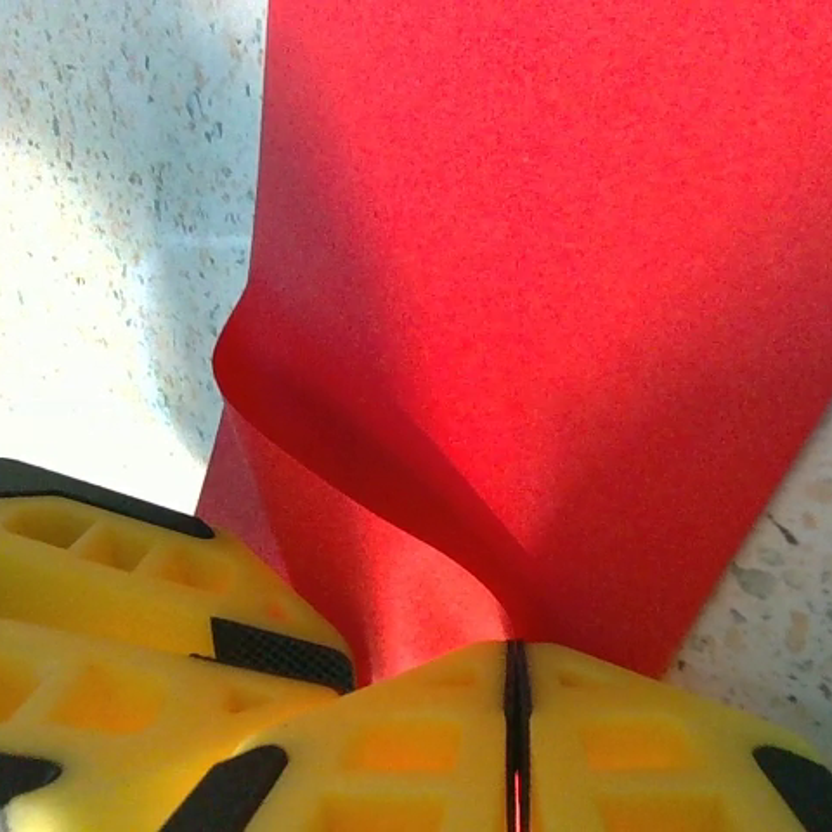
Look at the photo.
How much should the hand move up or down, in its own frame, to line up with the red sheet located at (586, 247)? 0.057 m up.
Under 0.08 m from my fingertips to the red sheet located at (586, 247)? Yes.
